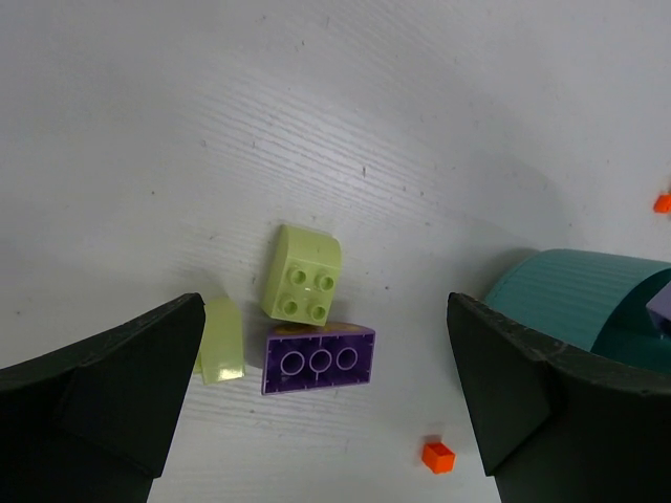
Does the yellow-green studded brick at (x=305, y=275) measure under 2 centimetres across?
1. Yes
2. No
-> 2
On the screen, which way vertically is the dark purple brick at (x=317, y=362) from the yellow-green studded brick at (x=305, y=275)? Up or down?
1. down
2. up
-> 1
